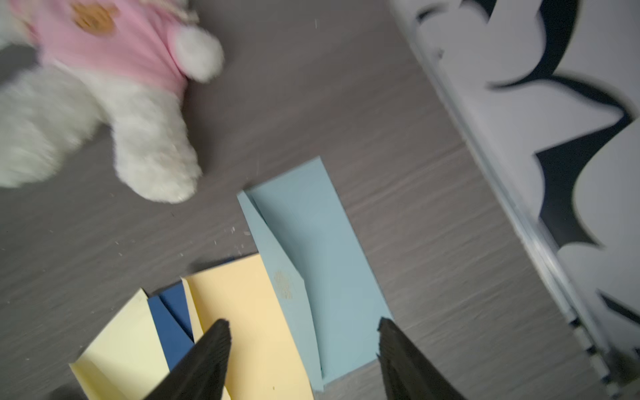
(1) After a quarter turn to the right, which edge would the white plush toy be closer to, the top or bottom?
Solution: top
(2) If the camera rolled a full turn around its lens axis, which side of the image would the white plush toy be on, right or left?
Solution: left
